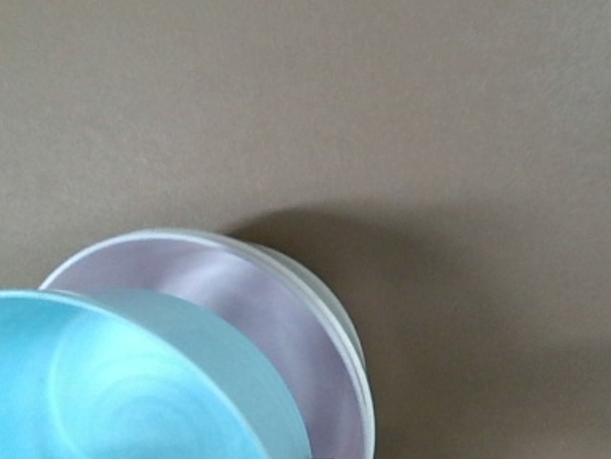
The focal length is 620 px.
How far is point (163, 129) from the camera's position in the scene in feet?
0.720

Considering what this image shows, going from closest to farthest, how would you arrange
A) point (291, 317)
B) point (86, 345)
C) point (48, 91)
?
1. point (86, 345)
2. point (291, 317)
3. point (48, 91)

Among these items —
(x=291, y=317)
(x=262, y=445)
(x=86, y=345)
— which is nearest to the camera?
(x=262, y=445)

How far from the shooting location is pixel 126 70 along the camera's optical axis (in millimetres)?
221

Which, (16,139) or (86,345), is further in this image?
(16,139)

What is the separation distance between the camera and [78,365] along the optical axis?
0.180 m

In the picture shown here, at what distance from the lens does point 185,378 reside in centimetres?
17.3

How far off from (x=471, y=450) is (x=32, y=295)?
0.151 m

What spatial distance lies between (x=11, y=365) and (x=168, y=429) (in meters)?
0.046

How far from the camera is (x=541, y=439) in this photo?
0.667 ft

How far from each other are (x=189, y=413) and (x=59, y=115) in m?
0.121

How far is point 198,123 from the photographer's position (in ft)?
0.709

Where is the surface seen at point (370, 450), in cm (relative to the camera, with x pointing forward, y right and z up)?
(19.4, 2.1, -7.1)

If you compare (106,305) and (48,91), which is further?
(48,91)

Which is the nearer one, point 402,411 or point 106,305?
point 106,305

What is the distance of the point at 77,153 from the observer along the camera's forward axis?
0.230 m

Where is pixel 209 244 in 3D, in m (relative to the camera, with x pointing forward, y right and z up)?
(0.197, -0.030, -0.005)

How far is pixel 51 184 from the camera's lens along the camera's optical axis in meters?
0.234

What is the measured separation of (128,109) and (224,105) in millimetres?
35

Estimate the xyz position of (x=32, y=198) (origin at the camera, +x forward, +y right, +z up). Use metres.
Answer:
(0.237, -0.101, 0.011)

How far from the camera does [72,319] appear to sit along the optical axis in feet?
0.580

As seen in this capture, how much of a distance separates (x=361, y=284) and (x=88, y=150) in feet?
0.358
